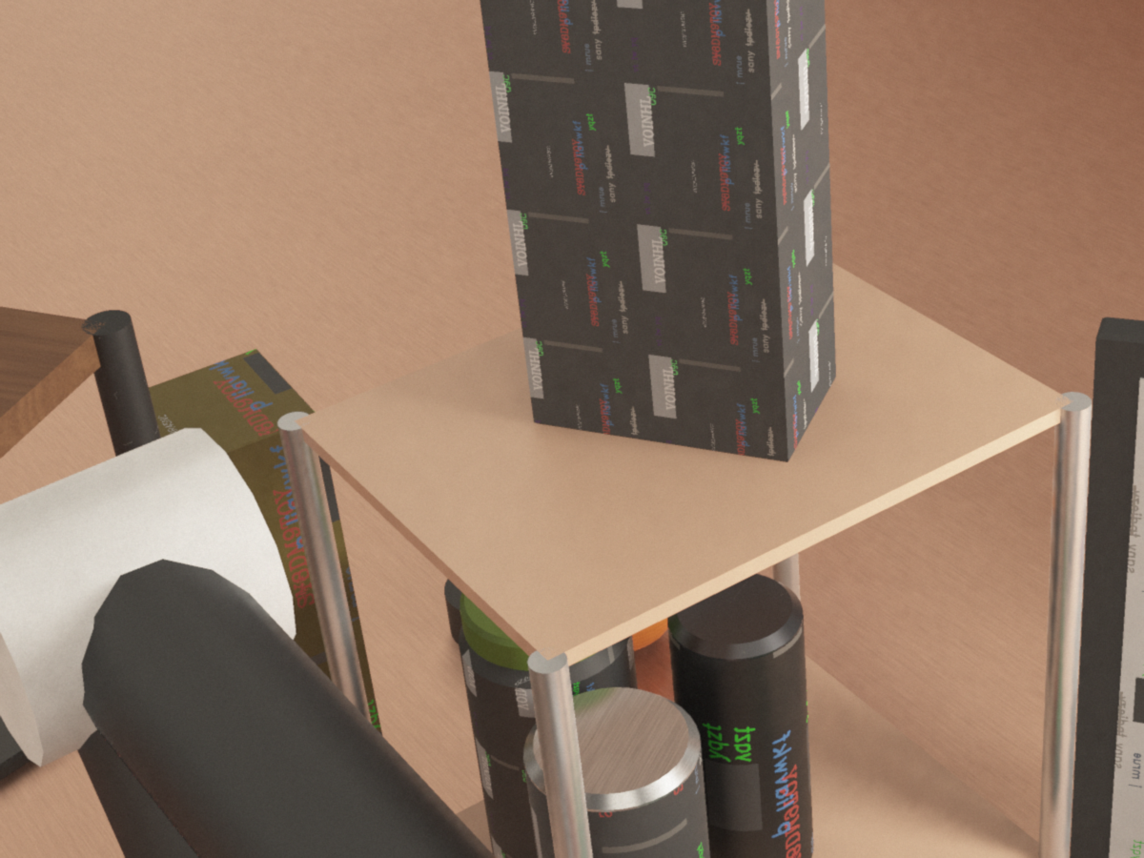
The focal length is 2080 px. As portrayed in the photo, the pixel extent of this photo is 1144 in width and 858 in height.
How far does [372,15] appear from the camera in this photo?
172.0 cm

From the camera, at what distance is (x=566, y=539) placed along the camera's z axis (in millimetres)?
703

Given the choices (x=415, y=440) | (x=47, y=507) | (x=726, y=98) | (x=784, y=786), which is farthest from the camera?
(x=784, y=786)

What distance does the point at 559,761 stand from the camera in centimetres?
66.6

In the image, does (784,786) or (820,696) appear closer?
(784,786)

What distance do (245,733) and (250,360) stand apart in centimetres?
42.9

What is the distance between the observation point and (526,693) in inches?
31.54

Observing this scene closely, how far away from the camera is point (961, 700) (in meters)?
0.960

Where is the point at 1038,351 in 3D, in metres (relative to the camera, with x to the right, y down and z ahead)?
(0.269, -0.045, 1.199)

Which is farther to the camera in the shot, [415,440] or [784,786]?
[784,786]

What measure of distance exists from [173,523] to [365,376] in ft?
2.404

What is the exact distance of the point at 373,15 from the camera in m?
1.720

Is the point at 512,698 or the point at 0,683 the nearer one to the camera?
the point at 0,683

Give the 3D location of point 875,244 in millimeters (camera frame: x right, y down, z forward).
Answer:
(193, -117, 1321)

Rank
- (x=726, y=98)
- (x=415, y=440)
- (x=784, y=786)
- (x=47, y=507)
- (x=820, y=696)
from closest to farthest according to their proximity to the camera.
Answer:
1. (x=47, y=507)
2. (x=726, y=98)
3. (x=415, y=440)
4. (x=784, y=786)
5. (x=820, y=696)

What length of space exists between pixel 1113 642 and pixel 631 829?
1.089 ft

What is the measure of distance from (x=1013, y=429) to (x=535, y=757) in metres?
0.211

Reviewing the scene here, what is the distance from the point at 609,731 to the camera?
2.542ft

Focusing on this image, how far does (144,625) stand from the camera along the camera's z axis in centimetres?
49.9

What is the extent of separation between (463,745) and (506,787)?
0.131 m

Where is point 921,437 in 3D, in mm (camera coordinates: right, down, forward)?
(123, 3, 733)

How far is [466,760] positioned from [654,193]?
1.194ft

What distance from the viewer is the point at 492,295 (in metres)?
1.314
